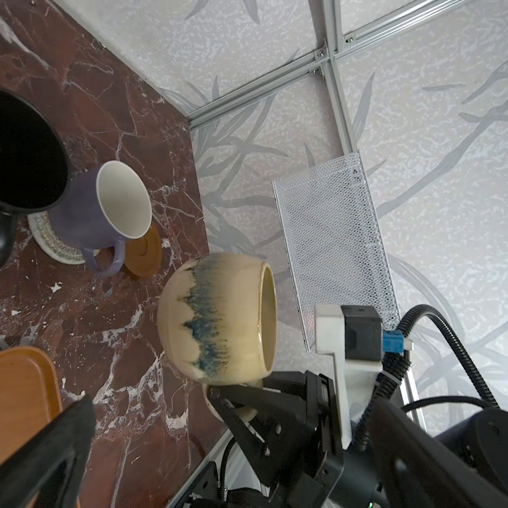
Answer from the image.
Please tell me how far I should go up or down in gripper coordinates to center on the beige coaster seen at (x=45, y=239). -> Down 0.046 m.
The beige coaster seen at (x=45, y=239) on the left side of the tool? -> Yes.
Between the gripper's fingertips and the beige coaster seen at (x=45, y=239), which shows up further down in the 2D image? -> The gripper's fingertips.
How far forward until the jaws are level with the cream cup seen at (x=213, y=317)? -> 0.094 m.
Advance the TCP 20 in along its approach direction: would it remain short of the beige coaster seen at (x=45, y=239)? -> No.
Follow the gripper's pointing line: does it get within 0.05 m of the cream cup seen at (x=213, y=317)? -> Yes.
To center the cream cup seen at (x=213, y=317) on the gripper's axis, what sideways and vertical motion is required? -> Left 0.010 m, down 0.035 m.
